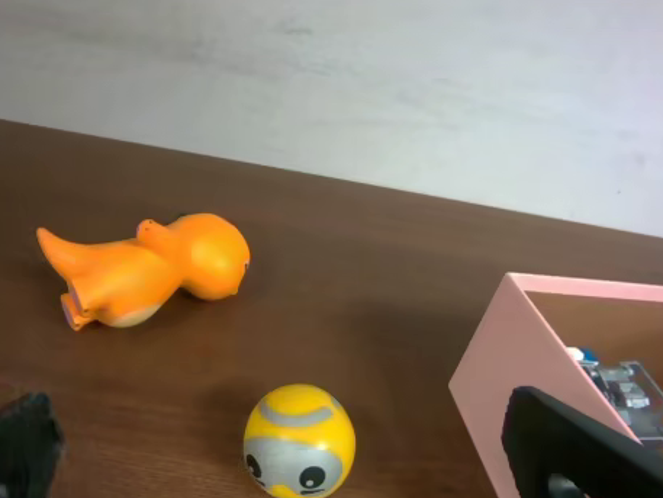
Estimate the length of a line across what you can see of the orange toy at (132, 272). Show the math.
Physical size ≈ 13.0 cm
Edges: (64, 279), (248, 262)
Size in pixels = √((248 - 64)² + (279 - 262)²) = 185 px
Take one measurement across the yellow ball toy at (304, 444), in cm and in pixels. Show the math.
Physical size ≈ 5.7 cm
Edges: (244, 444), (354, 444)
Size in pixels = 354 - 244 = 110 px
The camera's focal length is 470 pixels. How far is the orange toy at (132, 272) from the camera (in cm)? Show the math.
Distance = focal length · physical size / size in pixels = 470 · 13.0 / 185 = 33.0 cm
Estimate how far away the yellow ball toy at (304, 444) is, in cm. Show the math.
Distance = focal length · physical size / size in pixels = 470 · 5.7 / 110 = 24.4 cm
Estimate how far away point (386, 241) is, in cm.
50.4
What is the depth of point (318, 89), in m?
0.575
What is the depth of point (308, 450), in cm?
22.5
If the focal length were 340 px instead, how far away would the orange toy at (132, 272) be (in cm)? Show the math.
Distance = focal length · physical size / size in pixels = 340 · 13.0 / 185 = 23.9 cm
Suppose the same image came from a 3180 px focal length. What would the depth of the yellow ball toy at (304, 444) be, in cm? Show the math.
Distance = focal length · physical size / size in pixels = 3180 · 5.7 / 110 = 164.8 cm
